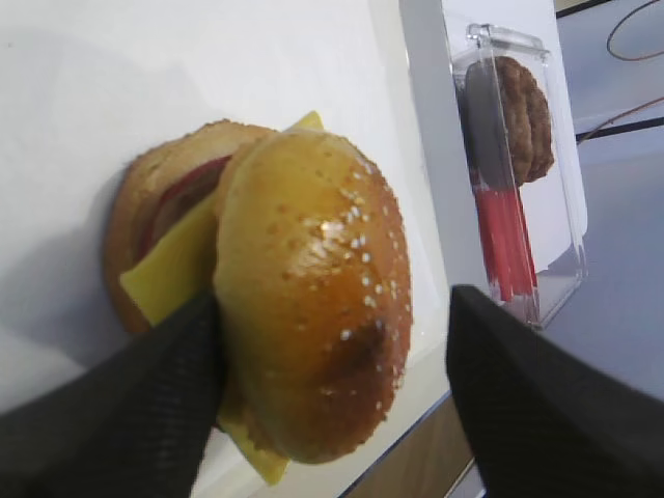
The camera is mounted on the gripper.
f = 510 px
Which sits closer to the camera, the surface at (435, 218) or the surface at (232, 339), in this frame?
A: the surface at (232, 339) B: the surface at (435, 218)
A: the surface at (232, 339)
What's the depth to the surface at (580, 342)?
A: 1515 mm B: 794 mm C: 5514 mm D: 2890 mm
A: 1515 mm
what is distance of the surface at (82, 367) to the camera
A: 263 mm B: 88 mm C: 455 mm D: 152 mm
D: 152 mm
What's the depth of the surface at (311, 309) in this frame?
A: 24 mm B: 51 mm C: 109 mm D: 11 mm
C: 109 mm
Please tell me the depth of the surface at (417, 161) as seen from the camera.
A: 319 mm B: 605 mm C: 1147 mm
A: 319 mm
What is the distance between the camera and the surface at (568, 480)?
A: 138 mm B: 65 mm
B: 65 mm
How long would a straight line from the surface at (580, 342) to the surface at (232, 339) be?
A: 1626 mm B: 2912 mm
A: 1626 mm
